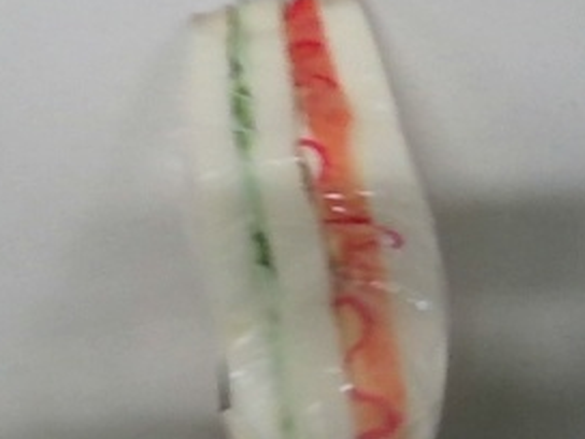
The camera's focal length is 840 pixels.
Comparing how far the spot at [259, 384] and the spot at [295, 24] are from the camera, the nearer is the spot at [259, 384].
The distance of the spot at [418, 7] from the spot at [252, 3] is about 4.6 centimetres.
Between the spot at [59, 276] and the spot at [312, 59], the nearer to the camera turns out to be the spot at [312, 59].
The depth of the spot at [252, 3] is 23.8 centimetres.
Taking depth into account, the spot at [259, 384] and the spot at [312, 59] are 9.0 centimetres apart.
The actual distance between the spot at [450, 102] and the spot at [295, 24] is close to 5.1 centimetres.
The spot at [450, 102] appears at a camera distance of 24.4 centimetres.
